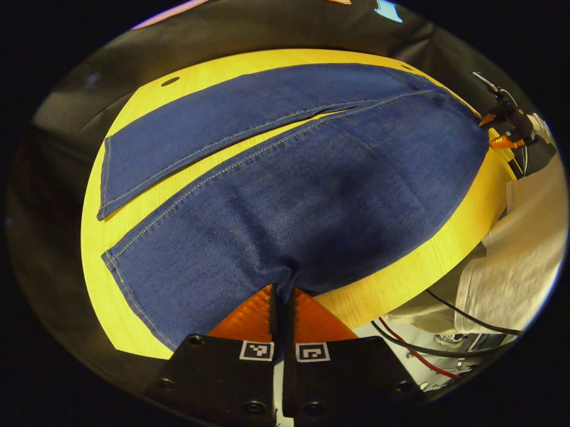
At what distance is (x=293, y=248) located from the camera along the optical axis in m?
0.15

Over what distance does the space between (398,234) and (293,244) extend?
3.79 inches

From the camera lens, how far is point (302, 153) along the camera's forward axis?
182mm

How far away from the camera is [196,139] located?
19.9cm

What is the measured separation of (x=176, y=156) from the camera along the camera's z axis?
0.19 meters

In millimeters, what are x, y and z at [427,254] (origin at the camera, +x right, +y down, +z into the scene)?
(140, 45, 145)

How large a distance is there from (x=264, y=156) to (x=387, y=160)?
5.18 inches

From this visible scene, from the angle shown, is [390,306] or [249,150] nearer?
[390,306]

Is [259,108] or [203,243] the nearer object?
[203,243]

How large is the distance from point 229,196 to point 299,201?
6.4 centimetres

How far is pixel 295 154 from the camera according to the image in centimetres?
18.2

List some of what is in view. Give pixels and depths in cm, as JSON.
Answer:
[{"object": "jeans", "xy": [298, 196], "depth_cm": 16.6}]

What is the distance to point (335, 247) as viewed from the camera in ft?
0.49

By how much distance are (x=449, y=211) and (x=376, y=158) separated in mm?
109

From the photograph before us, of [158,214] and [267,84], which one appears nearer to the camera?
[158,214]

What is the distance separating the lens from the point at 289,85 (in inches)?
9.35

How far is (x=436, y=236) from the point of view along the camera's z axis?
15.0 centimetres

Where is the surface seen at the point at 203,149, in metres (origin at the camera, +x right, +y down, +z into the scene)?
(-0.093, -0.083, 0.193)
